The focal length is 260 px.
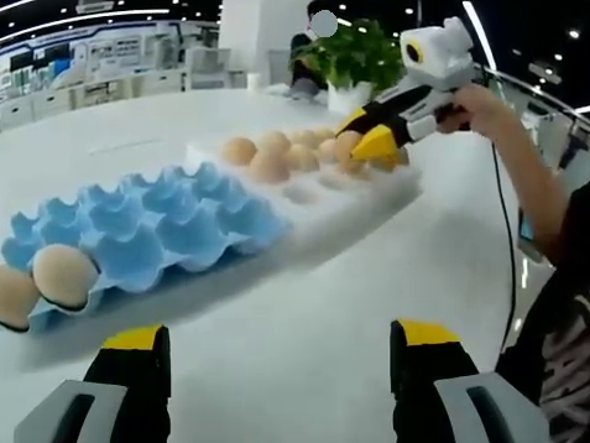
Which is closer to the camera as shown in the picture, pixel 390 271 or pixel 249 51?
pixel 390 271

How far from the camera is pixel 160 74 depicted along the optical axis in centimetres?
211.2

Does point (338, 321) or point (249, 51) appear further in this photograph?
point (249, 51)

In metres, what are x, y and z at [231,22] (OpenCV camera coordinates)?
(-0.796, -2.649, 2.694)

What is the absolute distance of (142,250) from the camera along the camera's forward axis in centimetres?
15.7

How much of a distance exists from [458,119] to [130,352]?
36.4 centimetres

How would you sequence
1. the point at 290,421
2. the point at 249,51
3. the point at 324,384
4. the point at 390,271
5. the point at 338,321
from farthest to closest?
the point at 249,51
the point at 390,271
the point at 338,321
the point at 324,384
the point at 290,421

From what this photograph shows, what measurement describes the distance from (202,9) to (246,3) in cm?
235.0

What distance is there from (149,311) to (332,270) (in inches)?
5.61

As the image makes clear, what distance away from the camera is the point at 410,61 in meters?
0.24

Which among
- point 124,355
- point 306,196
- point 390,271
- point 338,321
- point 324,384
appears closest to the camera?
point 124,355

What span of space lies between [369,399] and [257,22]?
3.39 meters

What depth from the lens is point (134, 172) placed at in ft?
0.99

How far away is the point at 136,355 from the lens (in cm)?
7.2

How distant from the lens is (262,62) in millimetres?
2718

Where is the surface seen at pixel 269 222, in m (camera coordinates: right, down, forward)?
(-0.021, 0.001, 0.209)

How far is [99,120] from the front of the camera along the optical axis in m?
0.52

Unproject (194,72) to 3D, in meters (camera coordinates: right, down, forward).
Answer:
(-1.067, -1.610, 2.355)

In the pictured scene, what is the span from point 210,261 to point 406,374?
0.13 meters

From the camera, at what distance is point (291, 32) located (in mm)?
2732

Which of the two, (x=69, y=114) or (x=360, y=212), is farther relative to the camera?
(x=69, y=114)

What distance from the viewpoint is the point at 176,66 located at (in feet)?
8.60

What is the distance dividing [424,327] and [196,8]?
593.2 cm
